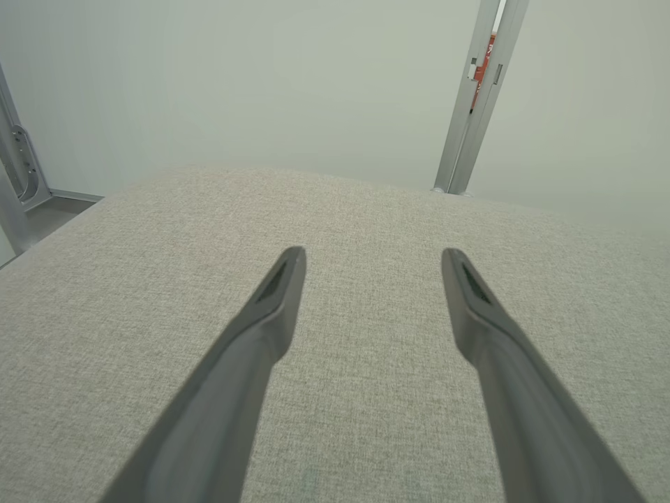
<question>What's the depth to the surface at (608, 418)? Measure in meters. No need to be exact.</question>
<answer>0.19 meters</answer>
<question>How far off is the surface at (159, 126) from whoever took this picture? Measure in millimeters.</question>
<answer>749 millimeters</answer>
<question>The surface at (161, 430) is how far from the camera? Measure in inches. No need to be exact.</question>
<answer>2 inches</answer>
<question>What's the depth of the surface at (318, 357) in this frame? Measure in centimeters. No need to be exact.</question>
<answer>21 centimeters</answer>
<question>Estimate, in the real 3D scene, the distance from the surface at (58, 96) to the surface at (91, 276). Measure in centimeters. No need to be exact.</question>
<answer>73 centimeters</answer>
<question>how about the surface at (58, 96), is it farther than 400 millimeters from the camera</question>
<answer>yes</answer>
